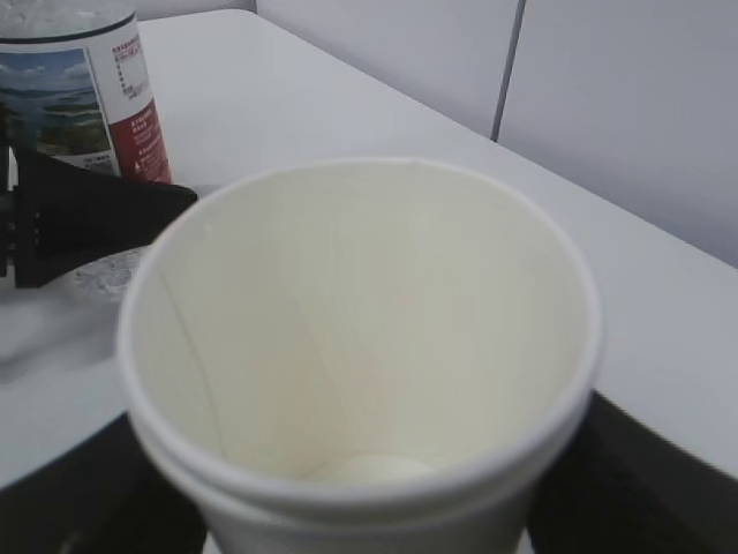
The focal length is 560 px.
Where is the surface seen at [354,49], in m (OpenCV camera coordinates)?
(-0.016, -0.196, 0.537)

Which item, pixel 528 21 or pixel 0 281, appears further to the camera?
pixel 528 21

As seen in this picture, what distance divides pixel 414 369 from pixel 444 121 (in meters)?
0.342

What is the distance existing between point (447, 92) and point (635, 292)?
0.238 meters

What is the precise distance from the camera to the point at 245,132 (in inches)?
16.84

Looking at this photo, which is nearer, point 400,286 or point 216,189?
point 400,286

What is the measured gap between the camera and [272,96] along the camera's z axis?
0.483 metres

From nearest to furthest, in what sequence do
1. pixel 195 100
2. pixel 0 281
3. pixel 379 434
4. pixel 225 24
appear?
1. pixel 379 434
2. pixel 0 281
3. pixel 195 100
4. pixel 225 24

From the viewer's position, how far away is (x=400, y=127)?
436 mm

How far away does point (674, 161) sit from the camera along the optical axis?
331 mm

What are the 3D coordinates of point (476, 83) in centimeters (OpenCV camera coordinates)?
(7.9, -12.9, 42.6)

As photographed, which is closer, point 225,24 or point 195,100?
point 195,100

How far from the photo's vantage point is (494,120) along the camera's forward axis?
1.392 ft

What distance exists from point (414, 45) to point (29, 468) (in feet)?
1.299

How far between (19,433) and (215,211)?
171 millimetres

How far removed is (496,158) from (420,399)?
0.952ft

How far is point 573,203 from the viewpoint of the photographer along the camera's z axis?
0.351 m

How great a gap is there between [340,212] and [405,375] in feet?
0.149

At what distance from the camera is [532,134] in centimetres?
40.2

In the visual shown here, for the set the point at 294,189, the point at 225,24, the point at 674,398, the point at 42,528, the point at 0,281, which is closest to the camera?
the point at 42,528

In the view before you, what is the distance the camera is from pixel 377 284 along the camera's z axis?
0.125 metres

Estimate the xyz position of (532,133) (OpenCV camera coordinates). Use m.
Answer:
(0.114, -0.087, 0.402)

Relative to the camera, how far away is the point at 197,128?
0.431 meters
